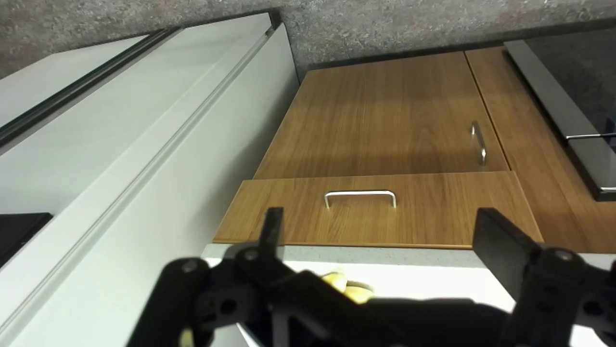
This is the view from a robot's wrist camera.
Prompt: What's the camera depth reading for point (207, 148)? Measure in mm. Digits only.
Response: 682

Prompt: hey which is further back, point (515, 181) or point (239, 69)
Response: point (239, 69)

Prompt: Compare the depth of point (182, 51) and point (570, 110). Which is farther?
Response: point (182, 51)

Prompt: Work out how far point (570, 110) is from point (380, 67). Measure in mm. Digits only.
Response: 493

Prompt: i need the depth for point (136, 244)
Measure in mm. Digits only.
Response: 507

